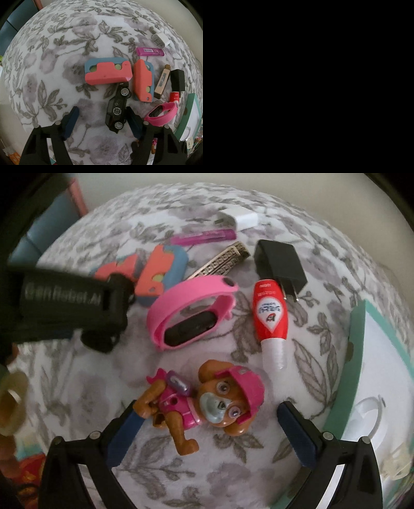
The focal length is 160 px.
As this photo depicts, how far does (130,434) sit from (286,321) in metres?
0.133

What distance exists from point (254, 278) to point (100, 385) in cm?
17.6

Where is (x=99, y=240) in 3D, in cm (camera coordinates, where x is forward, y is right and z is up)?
(18.2, -20.4, 21.3)

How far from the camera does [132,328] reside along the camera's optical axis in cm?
12.9

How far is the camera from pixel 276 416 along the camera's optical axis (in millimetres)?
107

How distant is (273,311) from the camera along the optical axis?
110 millimetres

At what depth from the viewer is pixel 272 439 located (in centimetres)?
10.2

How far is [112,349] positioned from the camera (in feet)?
0.398

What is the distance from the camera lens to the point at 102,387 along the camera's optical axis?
114 millimetres

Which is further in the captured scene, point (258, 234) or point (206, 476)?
point (258, 234)

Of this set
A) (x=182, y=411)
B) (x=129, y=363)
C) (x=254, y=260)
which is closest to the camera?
(x=182, y=411)

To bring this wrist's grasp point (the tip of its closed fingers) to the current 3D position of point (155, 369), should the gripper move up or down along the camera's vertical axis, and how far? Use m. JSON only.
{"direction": "up", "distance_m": 0.025}

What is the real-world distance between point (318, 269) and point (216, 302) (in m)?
0.159

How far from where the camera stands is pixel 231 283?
9.0 centimetres

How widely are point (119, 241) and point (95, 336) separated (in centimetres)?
19.0

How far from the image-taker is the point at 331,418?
9.6cm

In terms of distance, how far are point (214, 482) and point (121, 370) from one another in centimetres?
11.7

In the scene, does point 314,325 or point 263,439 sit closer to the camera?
point 263,439

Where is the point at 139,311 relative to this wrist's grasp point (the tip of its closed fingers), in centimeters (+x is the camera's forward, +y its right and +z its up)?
(0.4, -6.6, 7.7)

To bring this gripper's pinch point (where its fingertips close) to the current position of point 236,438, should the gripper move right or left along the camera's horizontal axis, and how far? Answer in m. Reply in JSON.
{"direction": "right", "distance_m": 0.019}

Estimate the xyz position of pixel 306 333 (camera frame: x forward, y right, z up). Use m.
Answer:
(0.126, 0.089, 0.020)

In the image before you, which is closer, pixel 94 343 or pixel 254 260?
pixel 94 343

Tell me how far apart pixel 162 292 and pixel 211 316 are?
4.4cm

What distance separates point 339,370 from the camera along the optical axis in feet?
0.379

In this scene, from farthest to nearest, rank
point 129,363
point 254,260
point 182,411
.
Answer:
point 254,260 > point 129,363 > point 182,411

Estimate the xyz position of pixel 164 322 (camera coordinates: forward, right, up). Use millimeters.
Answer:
(87, -26, 18)

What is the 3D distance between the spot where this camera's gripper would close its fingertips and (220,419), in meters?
0.048
